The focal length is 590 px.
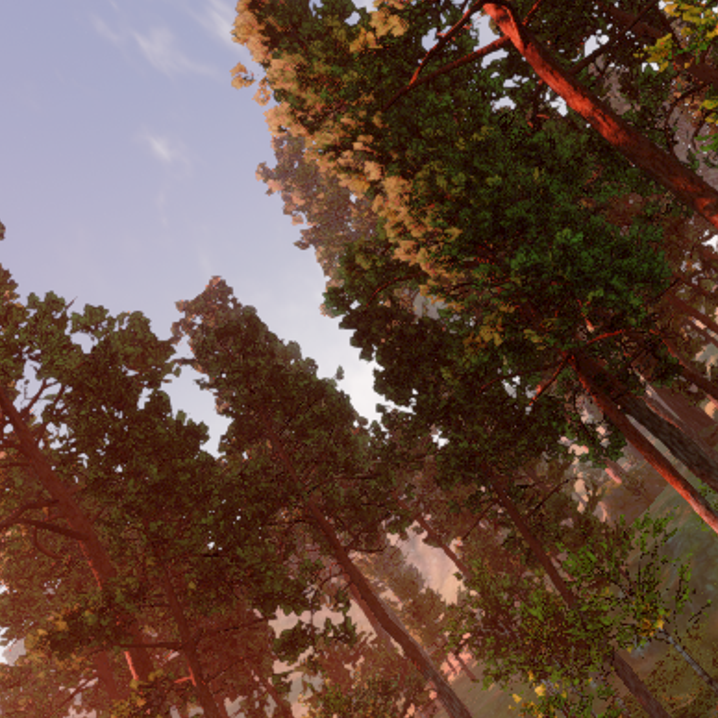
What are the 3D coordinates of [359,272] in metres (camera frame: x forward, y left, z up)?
(27.66, -0.13, 4.13)

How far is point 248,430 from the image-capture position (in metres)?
35.4

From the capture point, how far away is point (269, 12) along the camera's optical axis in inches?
1133

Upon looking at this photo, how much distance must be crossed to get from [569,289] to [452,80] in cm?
1235

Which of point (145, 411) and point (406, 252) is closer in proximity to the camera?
point (406, 252)

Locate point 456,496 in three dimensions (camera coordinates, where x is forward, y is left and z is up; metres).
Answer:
(59.52, -9.89, -13.49)

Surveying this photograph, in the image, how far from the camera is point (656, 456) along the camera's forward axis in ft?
60.0

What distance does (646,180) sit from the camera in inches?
858

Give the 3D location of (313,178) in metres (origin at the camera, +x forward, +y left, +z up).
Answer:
(75.70, 5.64, 23.56)

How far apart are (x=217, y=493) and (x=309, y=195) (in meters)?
50.0

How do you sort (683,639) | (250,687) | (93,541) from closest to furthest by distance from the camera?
(683,639)
(93,541)
(250,687)

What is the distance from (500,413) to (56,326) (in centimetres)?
2635

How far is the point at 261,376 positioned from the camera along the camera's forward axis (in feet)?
121

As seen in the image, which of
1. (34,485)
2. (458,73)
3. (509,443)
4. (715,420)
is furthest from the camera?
(715,420)

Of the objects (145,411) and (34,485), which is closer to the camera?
(145,411)

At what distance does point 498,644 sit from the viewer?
33.8 meters

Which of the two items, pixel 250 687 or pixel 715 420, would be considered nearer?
pixel 250 687

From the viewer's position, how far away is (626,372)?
22.9 m

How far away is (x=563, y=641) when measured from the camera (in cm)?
3136

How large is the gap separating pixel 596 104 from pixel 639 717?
28198 mm

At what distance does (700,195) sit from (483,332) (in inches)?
318

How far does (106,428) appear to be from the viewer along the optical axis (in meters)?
31.2

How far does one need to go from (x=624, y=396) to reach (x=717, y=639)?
1880 cm
